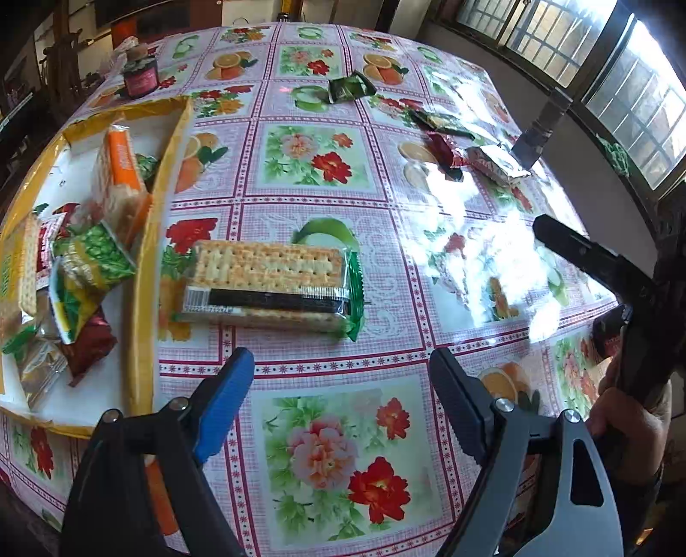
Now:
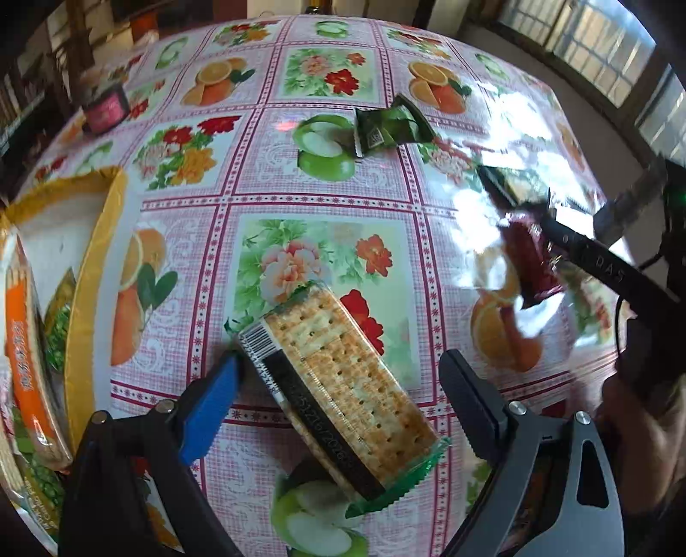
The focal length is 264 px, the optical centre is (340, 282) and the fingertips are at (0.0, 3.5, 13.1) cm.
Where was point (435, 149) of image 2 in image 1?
[379, 102]
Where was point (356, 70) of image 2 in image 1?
[327, 60]
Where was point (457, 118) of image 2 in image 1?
[396, 87]
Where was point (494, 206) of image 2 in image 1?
[419, 129]
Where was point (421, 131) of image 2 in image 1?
[369, 90]
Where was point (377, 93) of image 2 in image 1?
[342, 73]
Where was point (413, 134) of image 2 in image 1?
[363, 91]
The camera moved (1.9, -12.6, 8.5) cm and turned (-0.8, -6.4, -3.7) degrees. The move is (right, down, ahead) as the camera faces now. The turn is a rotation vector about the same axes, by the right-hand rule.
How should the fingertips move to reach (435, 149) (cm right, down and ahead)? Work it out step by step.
In image 1: (379, 102)
Lens distortion: too large to triangulate
Depth ≈ 19.2 cm
Right of the camera ≈ 8.0 cm
Down from the camera ≈ -11.2 cm
From the fingertips = (right, down, depth) - fingertips = (8.0, -11.2, 19.2) - (0.0, 3.5, 13.1) = (8.0, -14.7, 6.1) cm
Is that point where the fingertips would close? no
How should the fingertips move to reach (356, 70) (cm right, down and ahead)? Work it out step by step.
In image 1: (327, 60)
Lens distortion: too large to triangulate
Depth ≈ 20.8 cm
Right of the camera ≈ 1.7 cm
Down from the camera ≈ -22.0 cm
From the fingertips = (right, down, depth) - fingertips = (1.7, -22.0, 20.8) - (0.0, 3.5, 13.1) = (1.7, -25.5, 7.7) cm
Is that point where the fingertips would close? no
